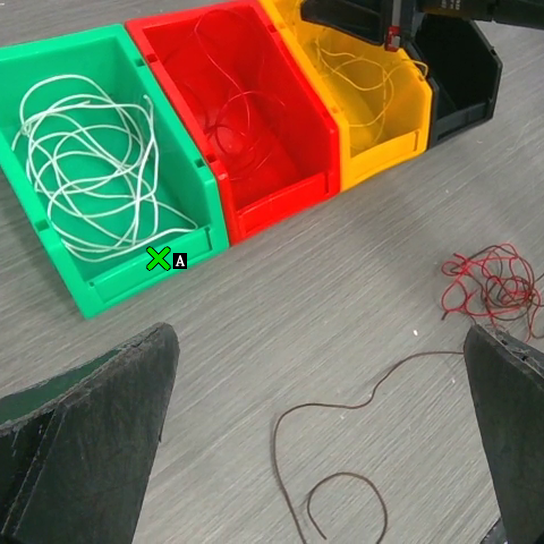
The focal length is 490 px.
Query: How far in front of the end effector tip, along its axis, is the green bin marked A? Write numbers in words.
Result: One hundred sixty millimetres.
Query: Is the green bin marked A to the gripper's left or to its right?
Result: Left.
